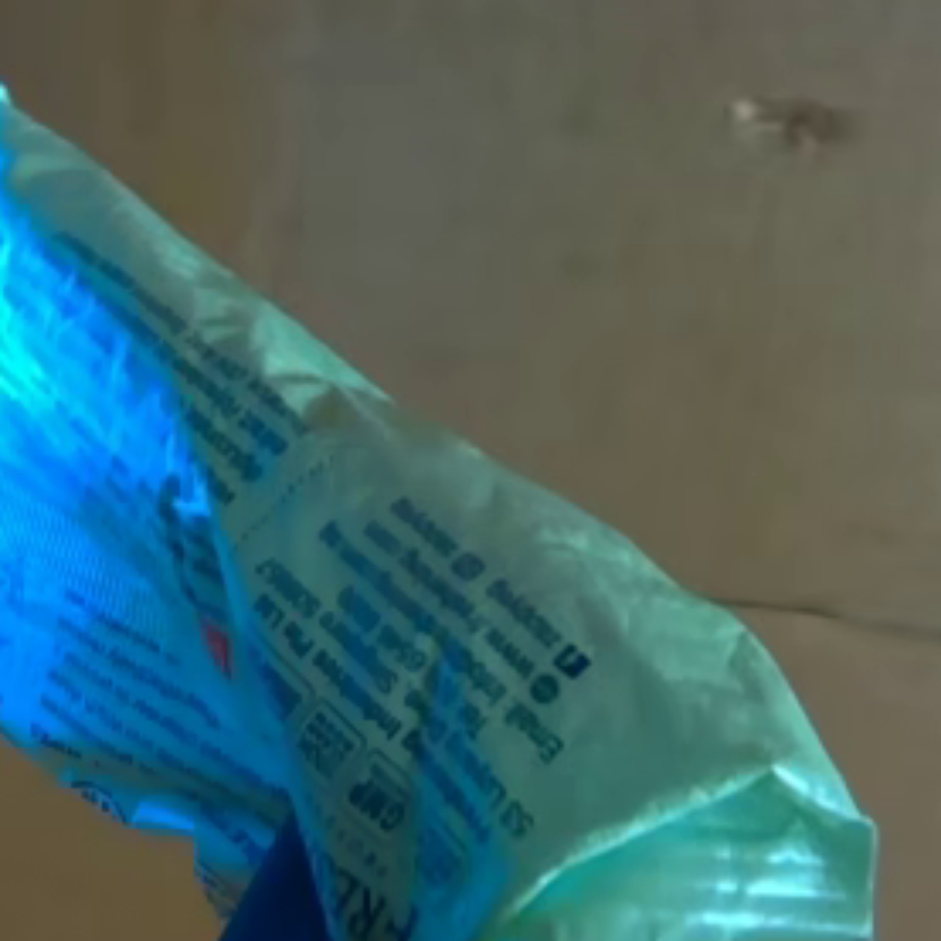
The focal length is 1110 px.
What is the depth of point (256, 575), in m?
0.087
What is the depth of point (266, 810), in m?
0.094
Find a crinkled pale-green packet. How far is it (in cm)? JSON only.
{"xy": [263, 609], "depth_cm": 8.6}
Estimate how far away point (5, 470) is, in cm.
10.6
